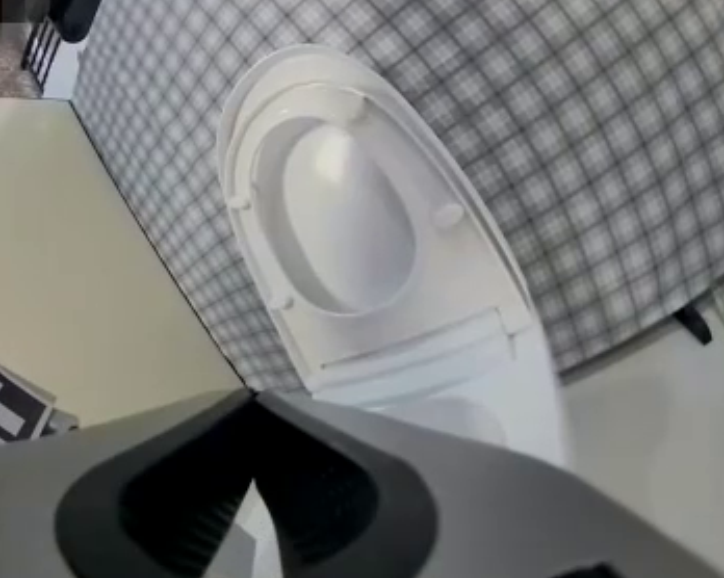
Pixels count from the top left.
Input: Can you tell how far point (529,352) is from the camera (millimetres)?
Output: 389
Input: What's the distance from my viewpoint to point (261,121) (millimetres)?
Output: 431
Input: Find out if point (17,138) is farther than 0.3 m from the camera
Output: yes
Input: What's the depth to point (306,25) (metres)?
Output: 0.524
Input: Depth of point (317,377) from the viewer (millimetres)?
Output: 548
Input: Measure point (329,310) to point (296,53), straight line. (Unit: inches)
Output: 16.2
